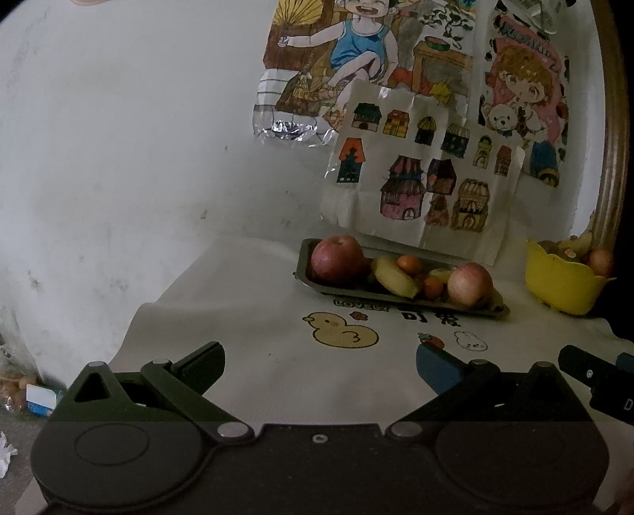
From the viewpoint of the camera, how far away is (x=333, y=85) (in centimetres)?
42.9

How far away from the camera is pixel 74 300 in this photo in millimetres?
538

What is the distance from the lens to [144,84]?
402 mm

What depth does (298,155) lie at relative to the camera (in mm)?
471

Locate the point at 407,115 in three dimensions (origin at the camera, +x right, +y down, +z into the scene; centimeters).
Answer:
(14.8, -26.8, 44.2)

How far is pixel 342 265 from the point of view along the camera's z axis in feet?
1.187

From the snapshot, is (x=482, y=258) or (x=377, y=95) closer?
(x=377, y=95)

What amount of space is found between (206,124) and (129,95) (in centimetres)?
19.1

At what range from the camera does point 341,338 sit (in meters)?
0.268

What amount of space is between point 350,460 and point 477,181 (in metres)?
0.568

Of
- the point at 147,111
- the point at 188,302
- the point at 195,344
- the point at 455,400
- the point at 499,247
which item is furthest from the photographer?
the point at 499,247

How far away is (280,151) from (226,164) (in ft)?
0.316

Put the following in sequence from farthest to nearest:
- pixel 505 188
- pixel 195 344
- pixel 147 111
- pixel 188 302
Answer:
pixel 505 188 → pixel 147 111 → pixel 188 302 → pixel 195 344

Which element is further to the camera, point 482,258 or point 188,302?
point 482,258

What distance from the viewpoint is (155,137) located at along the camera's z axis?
0.441 metres

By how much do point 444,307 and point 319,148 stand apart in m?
0.320

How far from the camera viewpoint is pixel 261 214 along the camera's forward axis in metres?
0.502

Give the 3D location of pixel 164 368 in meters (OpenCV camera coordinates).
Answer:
(-0.054, 0.033, 0.089)

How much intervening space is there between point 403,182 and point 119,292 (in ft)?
2.002

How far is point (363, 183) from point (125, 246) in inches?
18.83

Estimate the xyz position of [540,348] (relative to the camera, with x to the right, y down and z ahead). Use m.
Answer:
(0.282, 0.097, 0.296)

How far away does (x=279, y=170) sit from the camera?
1.568ft

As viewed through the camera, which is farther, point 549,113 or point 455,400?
point 549,113
